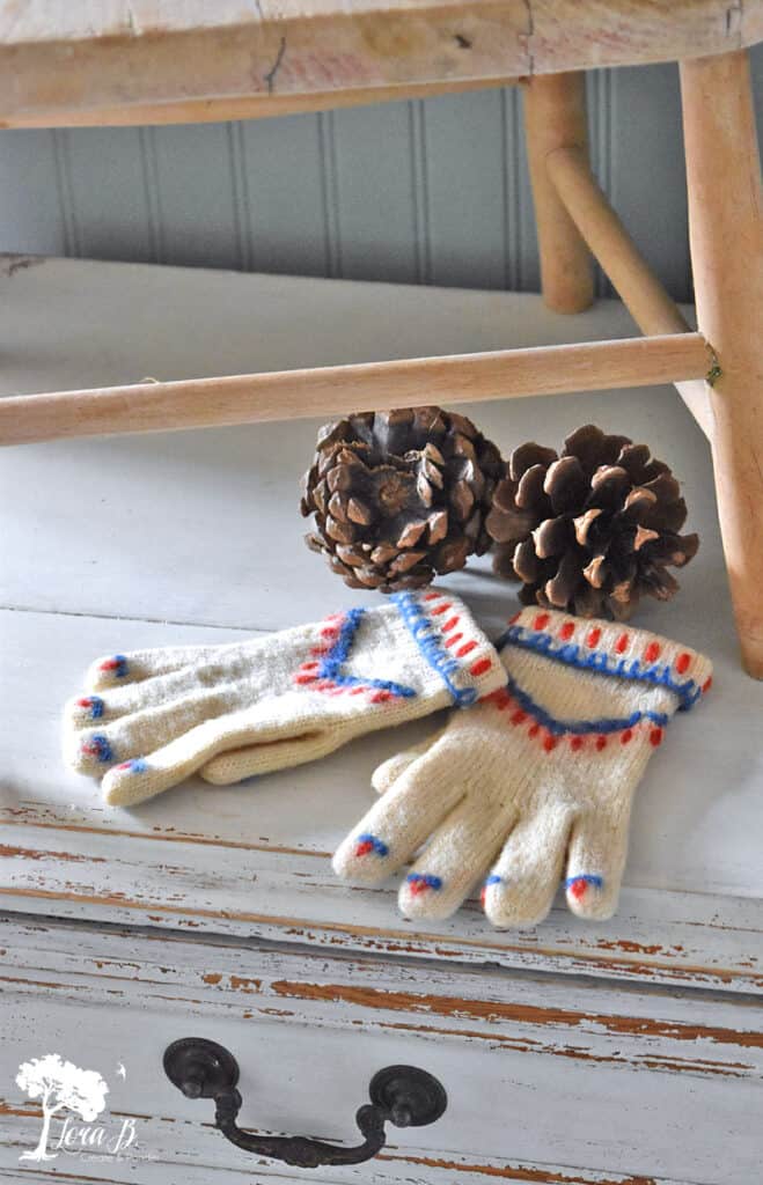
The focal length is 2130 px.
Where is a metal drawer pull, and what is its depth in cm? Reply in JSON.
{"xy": [302, 1150], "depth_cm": 81.1}
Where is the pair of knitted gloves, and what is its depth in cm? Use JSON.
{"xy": [440, 789], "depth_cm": 77.4}
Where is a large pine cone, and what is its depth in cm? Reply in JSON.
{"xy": [589, 527], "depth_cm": 84.7}
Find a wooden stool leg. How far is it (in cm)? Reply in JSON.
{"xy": [550, 210], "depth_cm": 107.9}
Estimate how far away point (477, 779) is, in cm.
78.1
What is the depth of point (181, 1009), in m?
0.799
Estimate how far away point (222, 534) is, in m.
0.955
